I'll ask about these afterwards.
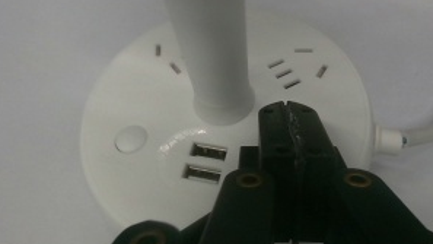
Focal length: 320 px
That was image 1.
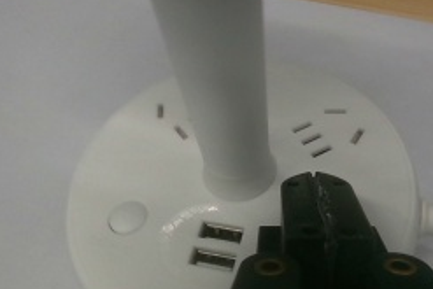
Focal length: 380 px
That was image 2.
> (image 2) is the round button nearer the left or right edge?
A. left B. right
A.
